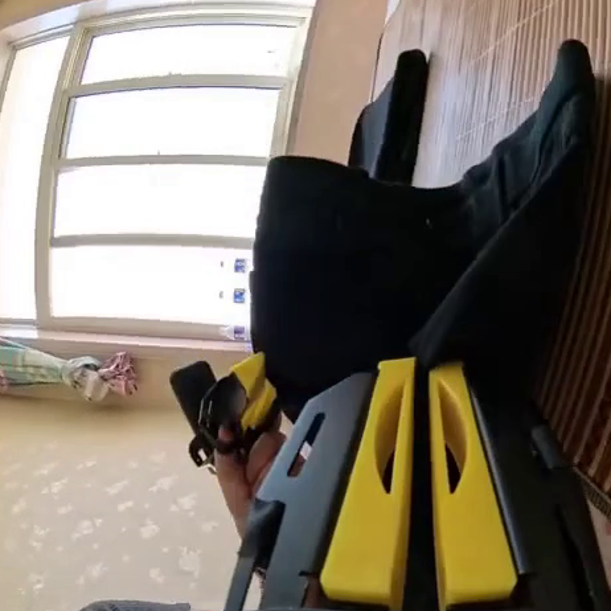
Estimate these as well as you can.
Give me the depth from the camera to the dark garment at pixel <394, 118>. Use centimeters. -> That's 52 cm.
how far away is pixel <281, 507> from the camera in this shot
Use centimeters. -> 7 cm, roughly.
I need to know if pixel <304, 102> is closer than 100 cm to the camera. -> no
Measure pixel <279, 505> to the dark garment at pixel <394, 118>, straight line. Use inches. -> Close to 23 in.
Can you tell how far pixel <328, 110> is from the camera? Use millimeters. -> 1557 mm.
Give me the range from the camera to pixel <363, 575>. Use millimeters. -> I'd estimate 53 mm.
